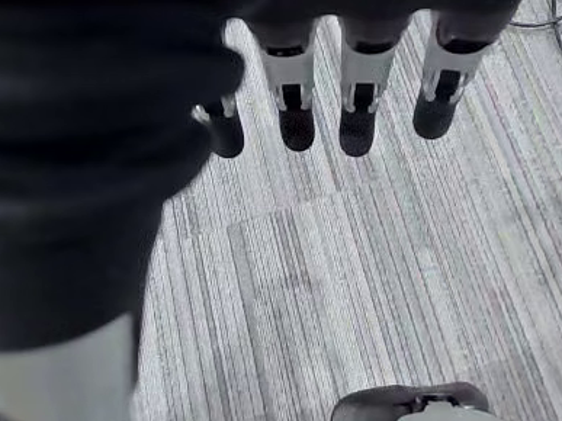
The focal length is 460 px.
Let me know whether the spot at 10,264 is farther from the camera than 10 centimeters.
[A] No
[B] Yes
A

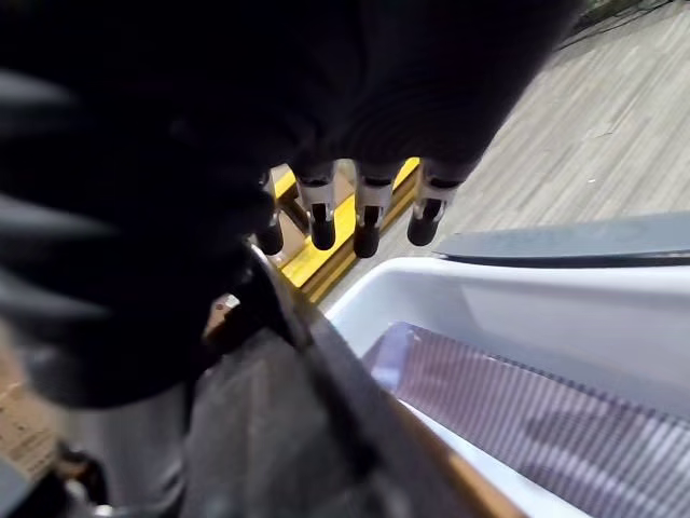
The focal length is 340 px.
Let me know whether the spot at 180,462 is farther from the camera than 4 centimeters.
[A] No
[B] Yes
B

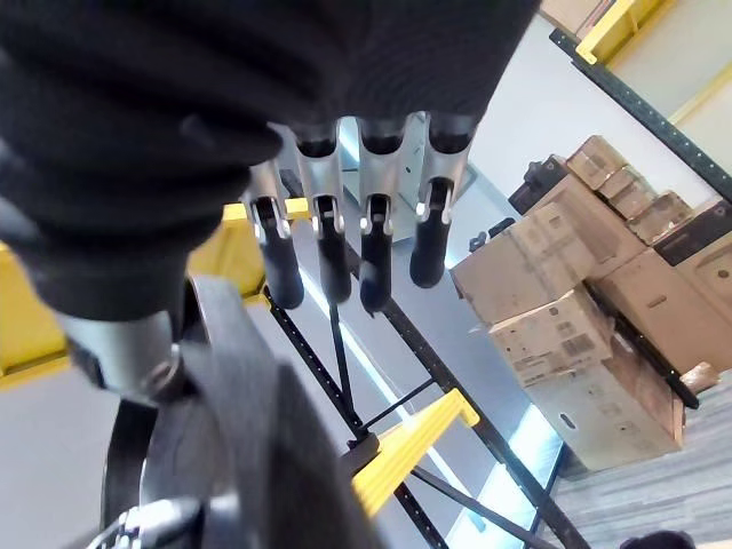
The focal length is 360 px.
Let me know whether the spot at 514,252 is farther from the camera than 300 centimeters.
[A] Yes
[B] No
B

